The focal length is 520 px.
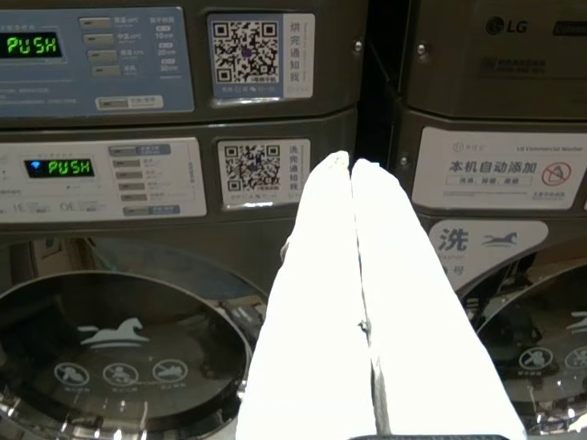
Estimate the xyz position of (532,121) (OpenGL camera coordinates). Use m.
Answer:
(0.255, 0.105, -0.556)

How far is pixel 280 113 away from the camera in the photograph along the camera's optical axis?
547 millimetres

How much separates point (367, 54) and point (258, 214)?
22.6 centimetres

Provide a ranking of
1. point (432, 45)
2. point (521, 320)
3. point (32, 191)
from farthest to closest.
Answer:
point (521, 320)
point (32, 191)
point (432, 45)

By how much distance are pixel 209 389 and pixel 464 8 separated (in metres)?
0.681

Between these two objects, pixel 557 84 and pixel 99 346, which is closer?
pixel 557 84

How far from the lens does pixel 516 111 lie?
0.547m

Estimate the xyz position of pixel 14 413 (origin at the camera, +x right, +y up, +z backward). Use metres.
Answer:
(-0.460, -0.318, -0.874)

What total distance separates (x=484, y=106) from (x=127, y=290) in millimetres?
503

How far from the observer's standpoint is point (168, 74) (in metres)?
0.503

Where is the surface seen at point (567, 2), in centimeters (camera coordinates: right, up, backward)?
(25.1, 20.0, -47.4)

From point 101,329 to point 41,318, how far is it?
0.270ft

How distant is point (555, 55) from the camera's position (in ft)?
1.663

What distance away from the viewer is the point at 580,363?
2.815 ft

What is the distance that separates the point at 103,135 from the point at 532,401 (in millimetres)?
832

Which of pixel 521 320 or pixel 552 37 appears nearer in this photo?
pixel 552 37

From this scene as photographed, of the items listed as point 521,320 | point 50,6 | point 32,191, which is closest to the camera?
point 50,6

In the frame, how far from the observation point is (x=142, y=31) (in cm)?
47.4

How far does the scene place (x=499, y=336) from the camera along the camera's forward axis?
0.803 meters

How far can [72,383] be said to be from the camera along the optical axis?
843 millimetres

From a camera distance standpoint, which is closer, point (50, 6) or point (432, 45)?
point (50, 6)

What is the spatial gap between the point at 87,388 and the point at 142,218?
0.395 m

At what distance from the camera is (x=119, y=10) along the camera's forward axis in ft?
1.515
